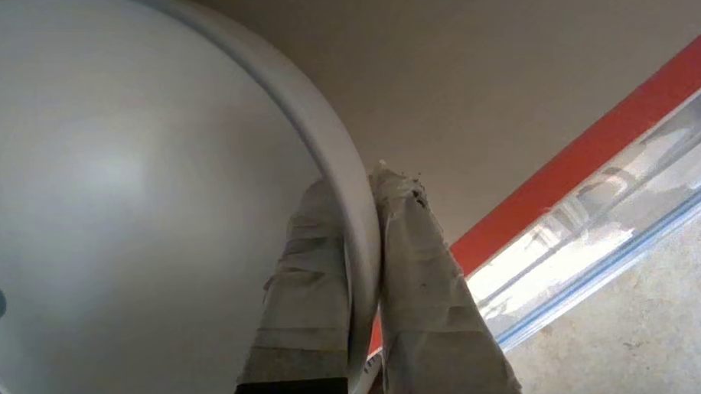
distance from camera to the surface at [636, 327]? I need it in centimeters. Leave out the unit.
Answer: 59.3
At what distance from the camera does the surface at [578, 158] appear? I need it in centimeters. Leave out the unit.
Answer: 13.3
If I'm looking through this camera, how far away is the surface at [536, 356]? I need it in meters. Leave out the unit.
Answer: 0.639
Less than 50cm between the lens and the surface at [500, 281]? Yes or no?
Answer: yes
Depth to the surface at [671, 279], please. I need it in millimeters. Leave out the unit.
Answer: 575
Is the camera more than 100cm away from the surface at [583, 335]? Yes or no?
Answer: no
